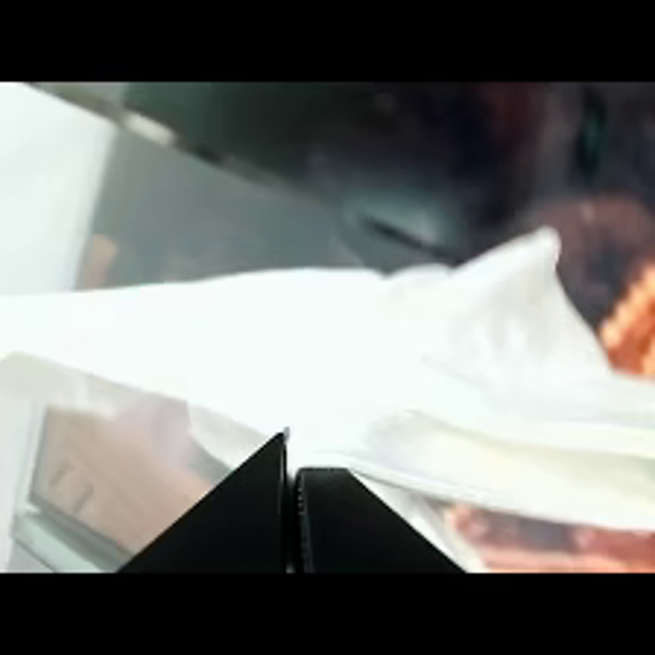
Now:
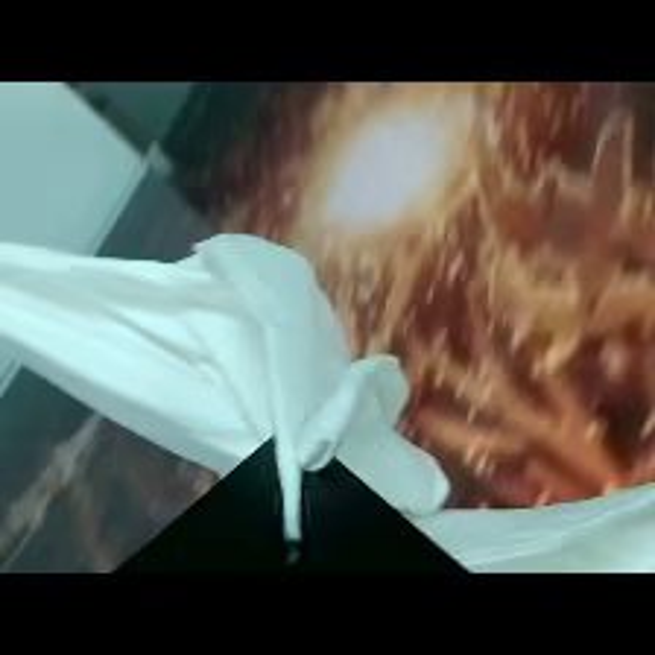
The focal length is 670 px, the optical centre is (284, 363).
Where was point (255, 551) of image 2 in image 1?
on the gripper
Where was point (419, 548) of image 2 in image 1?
on the gripper
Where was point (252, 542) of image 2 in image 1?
on the gripper
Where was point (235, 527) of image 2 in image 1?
on the gripper
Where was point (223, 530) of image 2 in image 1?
on the gripper
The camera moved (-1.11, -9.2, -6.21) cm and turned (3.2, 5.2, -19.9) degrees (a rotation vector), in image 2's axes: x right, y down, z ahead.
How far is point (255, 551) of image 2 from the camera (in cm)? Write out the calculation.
Match in image 1: it moves with the camera, so can't triangulate
Depth by eye ≈ 10.4 cm
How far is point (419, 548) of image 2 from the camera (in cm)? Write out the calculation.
Match in image 1: it moves with the camera, so can't triangulate
Depth by eye ≈ 10.7 cm
